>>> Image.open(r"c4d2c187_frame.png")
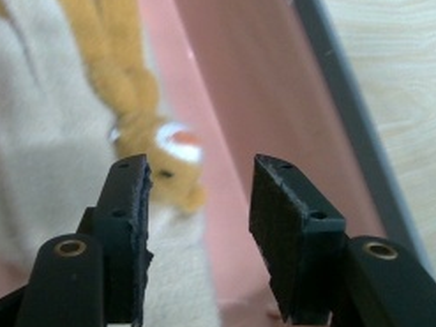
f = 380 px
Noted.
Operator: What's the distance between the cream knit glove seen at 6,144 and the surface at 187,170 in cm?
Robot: 7.1 cm
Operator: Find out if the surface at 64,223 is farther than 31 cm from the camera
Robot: No
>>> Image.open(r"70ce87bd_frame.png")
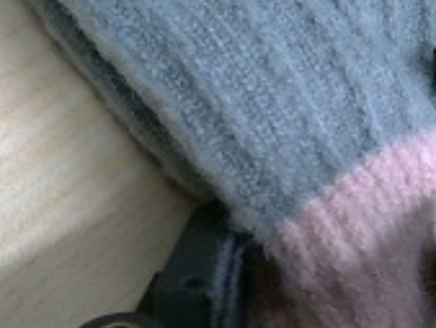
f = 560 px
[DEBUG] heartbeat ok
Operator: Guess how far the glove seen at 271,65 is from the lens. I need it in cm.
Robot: 10.4 cm
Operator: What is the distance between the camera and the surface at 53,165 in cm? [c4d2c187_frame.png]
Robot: 13.5 cm
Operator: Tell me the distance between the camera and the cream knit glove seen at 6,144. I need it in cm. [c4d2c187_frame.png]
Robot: 13.3 cm
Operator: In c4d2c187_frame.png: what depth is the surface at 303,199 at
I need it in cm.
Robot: 8.1 cm
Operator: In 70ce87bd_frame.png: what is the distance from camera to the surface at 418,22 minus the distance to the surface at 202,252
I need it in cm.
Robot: 5.6 cm
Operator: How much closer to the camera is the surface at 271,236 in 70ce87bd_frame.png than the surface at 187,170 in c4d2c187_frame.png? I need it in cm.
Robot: 7.2 cm
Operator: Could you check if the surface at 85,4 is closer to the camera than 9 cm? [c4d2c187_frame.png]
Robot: No
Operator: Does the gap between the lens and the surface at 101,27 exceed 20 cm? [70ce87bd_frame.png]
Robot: No
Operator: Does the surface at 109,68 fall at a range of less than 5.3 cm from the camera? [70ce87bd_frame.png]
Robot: No
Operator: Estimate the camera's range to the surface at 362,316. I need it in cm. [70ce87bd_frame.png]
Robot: 9.6 cm
